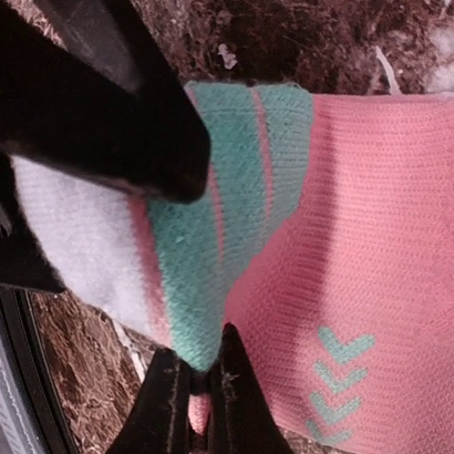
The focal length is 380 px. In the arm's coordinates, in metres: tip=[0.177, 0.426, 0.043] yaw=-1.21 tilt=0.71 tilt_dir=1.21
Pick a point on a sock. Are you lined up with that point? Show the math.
Sock: at (374, 238)
Where the gripper would land if lowered straight down: (239, 318)
Gap right in the image ≈ 0.032 m
Gap up in the image ≈ 0.024 m
Image right, in the arm's axes = (cos(yaw), sin(yaw)) = (cos(-1.21), sin(-1.21)) = (0.353, -0.936)
Image up, in the arm's axes = (-sin(yaw), cos(yaw)) = (0.936, 0.353)
Move = gap right · image right + gap up · image up = 0.032 · (0.353, -0.936) + 0.024 · (0.936, 0.353) = (0.034, -0.021) m
Target = tip + move = (0.177, 0.426) + (0.034, -0.021) = (0.211, 0.405) m
Distance to move = √(0.034² + (-0.021)²) = 0.040 m
Lined up (within 0.02 m)? 0.040 ≥ 0.02, so no
